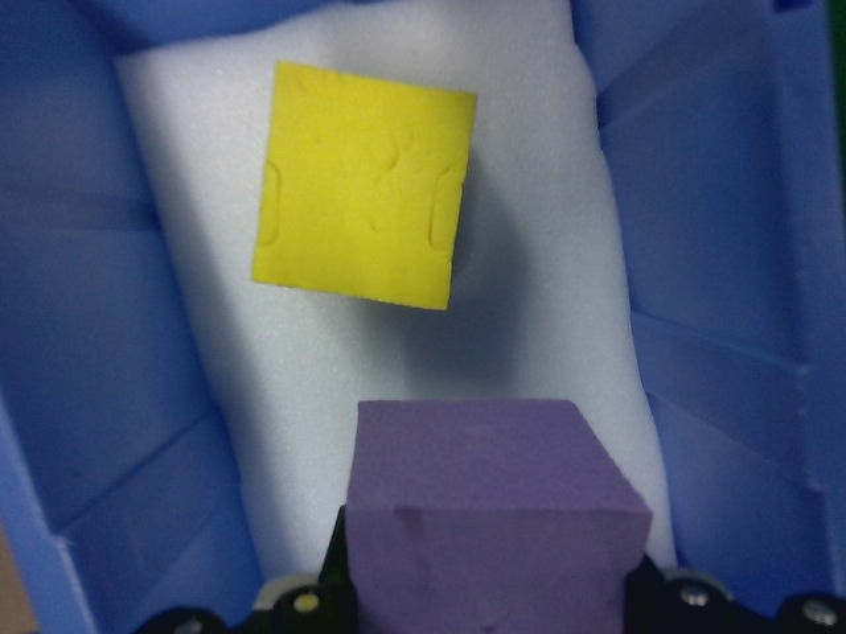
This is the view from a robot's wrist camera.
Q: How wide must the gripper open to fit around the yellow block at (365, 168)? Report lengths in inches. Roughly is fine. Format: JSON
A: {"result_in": 2}
